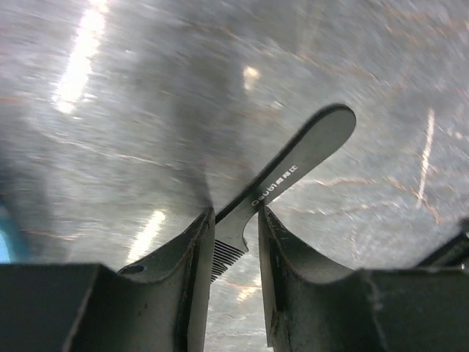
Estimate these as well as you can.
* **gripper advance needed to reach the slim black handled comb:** 2 cm
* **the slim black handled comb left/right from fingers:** right 4 cm
